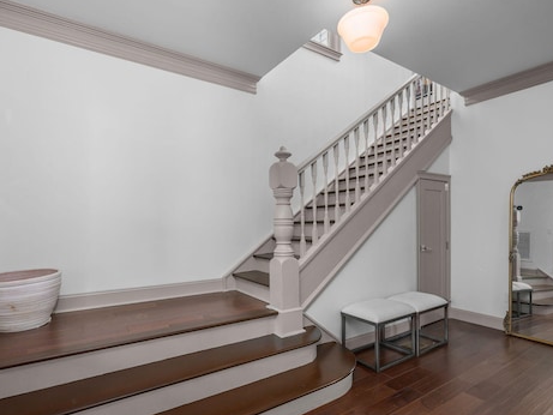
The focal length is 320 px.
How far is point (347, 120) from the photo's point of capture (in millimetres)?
4650

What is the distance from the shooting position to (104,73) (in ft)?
9.25

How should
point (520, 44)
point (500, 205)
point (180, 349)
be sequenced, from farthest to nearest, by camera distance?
point (500, 205)
point (520, 44)
point (180, 349)

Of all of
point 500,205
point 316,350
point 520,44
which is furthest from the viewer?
point 500,205

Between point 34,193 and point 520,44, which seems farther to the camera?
point 520,44

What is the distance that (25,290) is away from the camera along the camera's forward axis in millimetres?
2043

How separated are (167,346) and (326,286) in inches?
57.6

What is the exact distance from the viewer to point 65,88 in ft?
8.73

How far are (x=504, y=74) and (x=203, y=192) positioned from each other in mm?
3572

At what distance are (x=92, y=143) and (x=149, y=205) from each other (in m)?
0.69

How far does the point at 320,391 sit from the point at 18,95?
3.14m

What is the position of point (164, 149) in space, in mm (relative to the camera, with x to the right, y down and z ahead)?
(-1067, -549, 3069)

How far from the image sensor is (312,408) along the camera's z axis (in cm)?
208

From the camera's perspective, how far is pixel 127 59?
2.91 metres

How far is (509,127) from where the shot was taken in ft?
12.2

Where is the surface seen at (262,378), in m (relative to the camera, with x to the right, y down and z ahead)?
(-0.10, 1.20, 2.17)

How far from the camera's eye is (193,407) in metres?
1.85

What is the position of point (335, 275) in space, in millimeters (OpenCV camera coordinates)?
(555, 647, 2975)

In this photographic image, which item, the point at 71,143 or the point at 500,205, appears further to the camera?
the point at 500,205

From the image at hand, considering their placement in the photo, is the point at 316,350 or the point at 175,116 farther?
the point at 175,116

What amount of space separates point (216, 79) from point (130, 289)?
88.3 inches

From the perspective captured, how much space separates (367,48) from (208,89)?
1684 millimetres

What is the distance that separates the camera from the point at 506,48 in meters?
3.11
